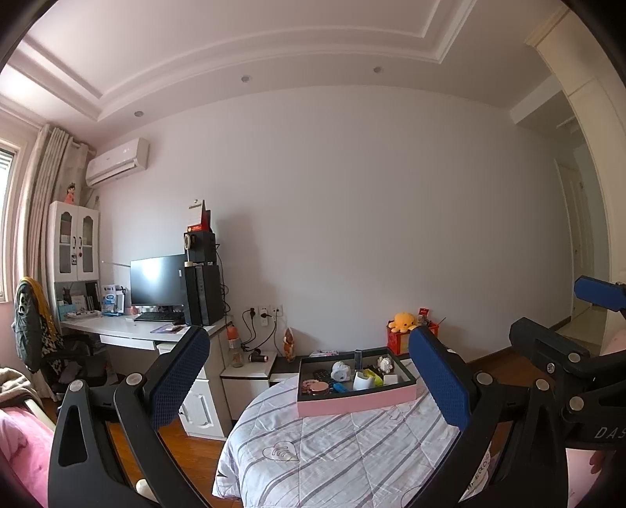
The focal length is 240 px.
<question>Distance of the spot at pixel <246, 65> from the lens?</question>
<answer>4.5 ft</answer>
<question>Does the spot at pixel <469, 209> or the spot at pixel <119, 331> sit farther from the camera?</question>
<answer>The spot at pixel <469, 209></answer>
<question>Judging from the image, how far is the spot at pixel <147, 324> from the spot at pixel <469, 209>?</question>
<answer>8.5 ft</answer>
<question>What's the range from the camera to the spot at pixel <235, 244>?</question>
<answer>5.5 ft</answer>
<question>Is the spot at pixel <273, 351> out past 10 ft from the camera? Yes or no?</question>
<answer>No</answer>
